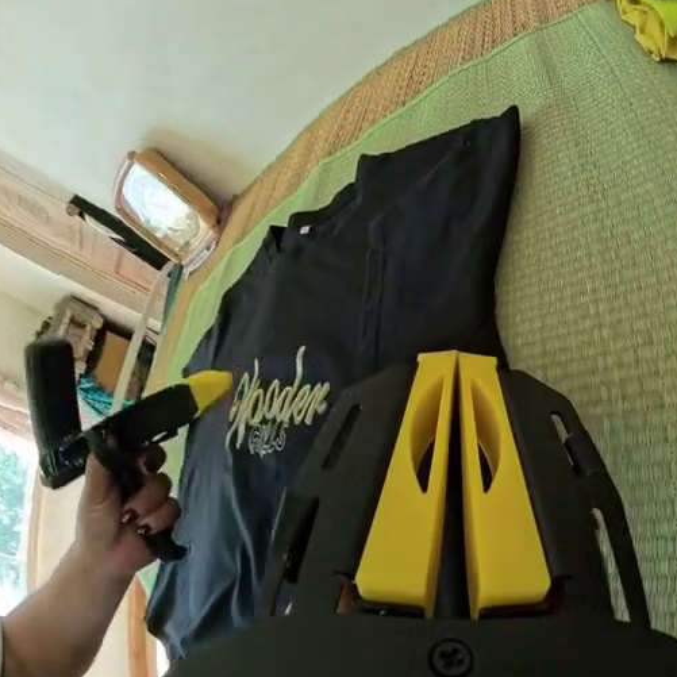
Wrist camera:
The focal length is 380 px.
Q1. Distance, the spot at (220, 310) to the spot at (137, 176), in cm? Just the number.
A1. 62.4

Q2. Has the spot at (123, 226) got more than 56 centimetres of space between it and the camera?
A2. Yes.

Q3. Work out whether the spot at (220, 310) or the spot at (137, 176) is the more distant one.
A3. spot at (137, 176)

